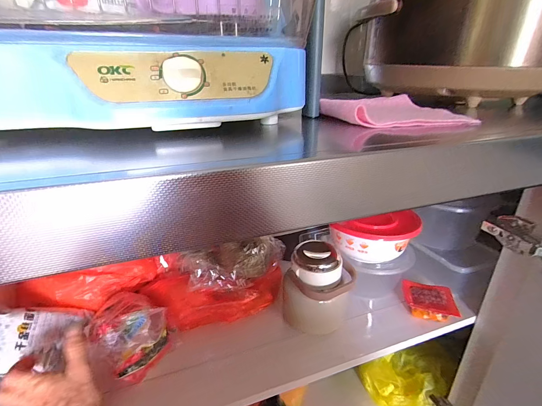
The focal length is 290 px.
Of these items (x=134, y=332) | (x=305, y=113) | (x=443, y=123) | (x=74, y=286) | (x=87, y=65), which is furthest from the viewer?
(x=74, y=286)

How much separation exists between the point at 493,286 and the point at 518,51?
361 millimetres

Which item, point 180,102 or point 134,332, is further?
point 134,332

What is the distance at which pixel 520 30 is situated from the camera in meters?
0.388

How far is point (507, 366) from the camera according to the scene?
525 mm

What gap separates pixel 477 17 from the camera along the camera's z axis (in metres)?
0.420

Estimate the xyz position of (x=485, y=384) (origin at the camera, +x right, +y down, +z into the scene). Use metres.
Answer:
(0.411, 0.348, 0.560)

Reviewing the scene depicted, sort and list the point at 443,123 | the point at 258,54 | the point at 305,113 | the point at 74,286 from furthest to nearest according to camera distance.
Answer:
1. the point at 74,286
2. the point at 305,113
3. the point at 443,123
4. the point at 258,54

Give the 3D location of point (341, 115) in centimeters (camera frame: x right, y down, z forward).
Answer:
(7.5, -9.4, 31.1)

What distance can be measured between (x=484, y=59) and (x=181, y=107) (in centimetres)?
44.3

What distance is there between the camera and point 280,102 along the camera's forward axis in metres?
0.278

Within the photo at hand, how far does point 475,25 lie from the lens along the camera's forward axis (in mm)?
423

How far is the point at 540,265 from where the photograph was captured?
0.412 meters

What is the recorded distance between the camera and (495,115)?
53.8 centimetres

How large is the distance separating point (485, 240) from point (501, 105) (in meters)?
0.264

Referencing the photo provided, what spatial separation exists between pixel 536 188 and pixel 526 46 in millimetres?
193

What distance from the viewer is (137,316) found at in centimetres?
44.5

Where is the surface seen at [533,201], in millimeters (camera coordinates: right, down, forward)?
(371, -2, 412)

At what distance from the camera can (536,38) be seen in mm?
397

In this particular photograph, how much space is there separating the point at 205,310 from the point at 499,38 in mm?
604

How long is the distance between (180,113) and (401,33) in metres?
0.498

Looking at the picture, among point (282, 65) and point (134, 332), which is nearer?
point (282, 65)

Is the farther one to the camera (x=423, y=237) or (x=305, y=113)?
(x=423, y=237)
